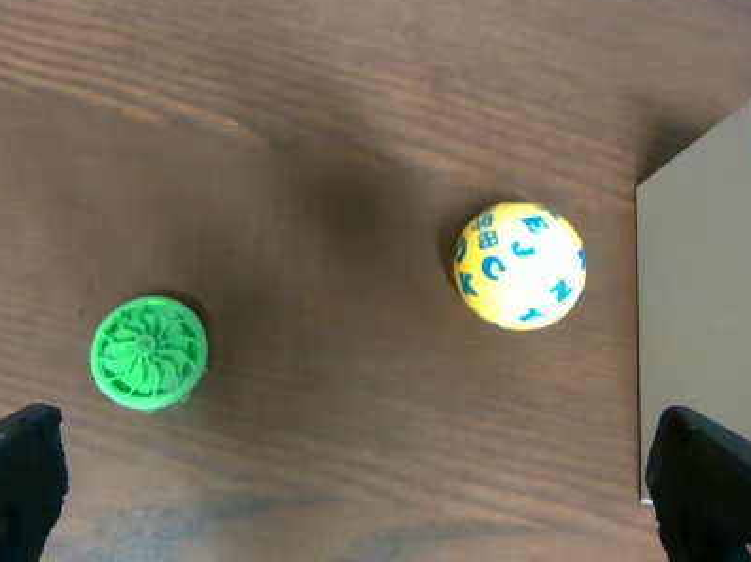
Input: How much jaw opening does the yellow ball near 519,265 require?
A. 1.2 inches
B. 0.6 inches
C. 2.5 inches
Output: C
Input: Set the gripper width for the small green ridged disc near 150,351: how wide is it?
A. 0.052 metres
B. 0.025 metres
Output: A
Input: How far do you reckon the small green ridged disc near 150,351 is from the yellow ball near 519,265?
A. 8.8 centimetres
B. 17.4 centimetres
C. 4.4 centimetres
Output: B
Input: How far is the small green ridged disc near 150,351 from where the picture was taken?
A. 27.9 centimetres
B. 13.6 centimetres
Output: A
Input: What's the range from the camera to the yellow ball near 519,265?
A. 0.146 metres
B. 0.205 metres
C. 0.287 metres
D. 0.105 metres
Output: C
